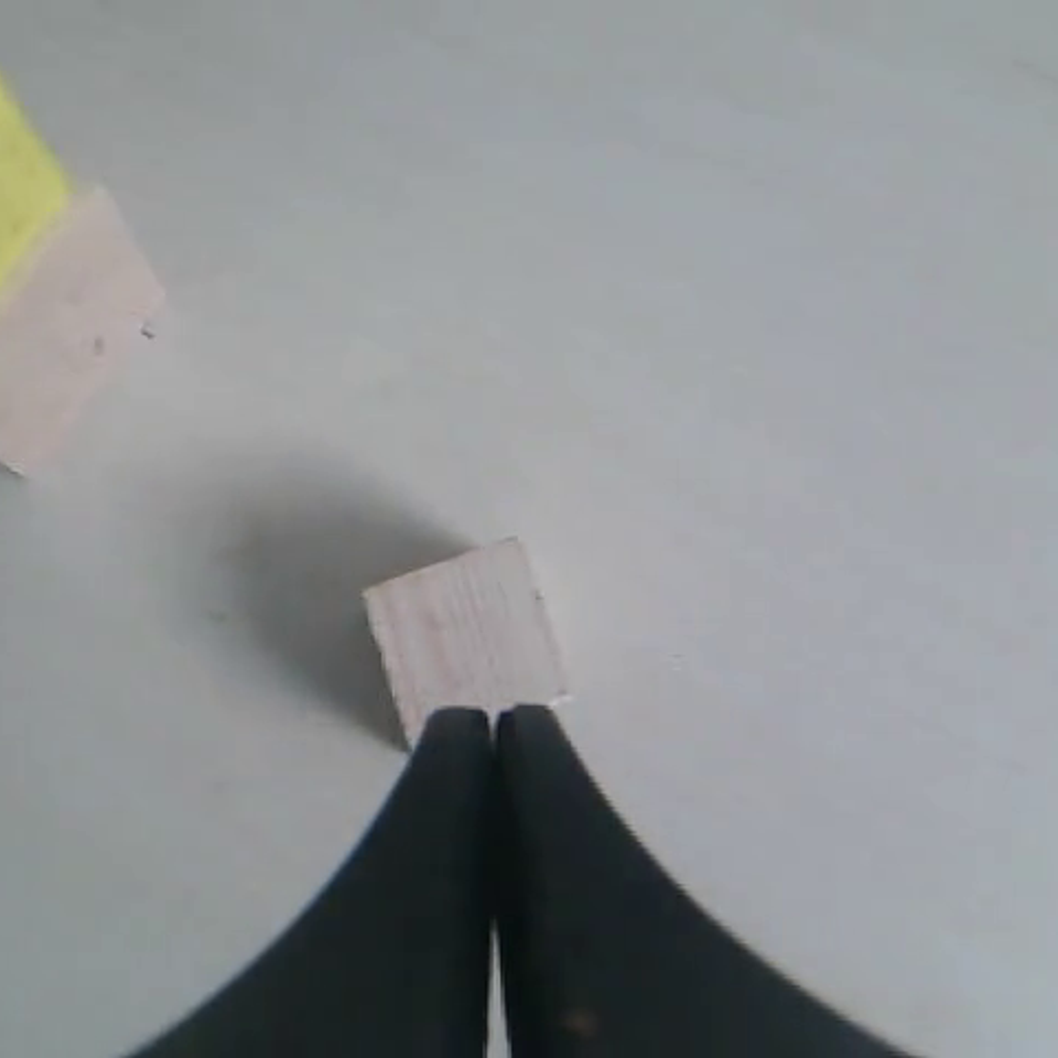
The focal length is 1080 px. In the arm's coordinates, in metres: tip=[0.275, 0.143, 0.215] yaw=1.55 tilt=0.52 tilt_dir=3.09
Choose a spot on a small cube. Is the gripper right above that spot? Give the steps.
Small cube: at (461, 627)
Where the gripper would land: (453, 708)
Offset right in the picture ≈ 0.000 m
Offset up in the picture ≈ 0.025 m
Picture right, in the arm's axes = (cos(yaw), sin(yaw)) = (cos(1.55), sin(1.55)) = (0.021, 1.000)
Picture up, in the arm's axes = (-sin(yaw), cos(yaw)) = (-1.000, 0.021)
Move = offset right × picture right + offset up × picture up = 0.000 × (0.021, 1.000) + 0.025 × (-1.000, 0.021) = (-0.025, 0.001) m
New position = tip + move = (0.275, 0.143) + (-0.025, 0.001) = (0.250, 0.144) m
Length of the move = √((-0.025)² + 0.001²) = 0.025 m
Lined up (within 0.02 m)? 0.025 ≥ 0.02, so no
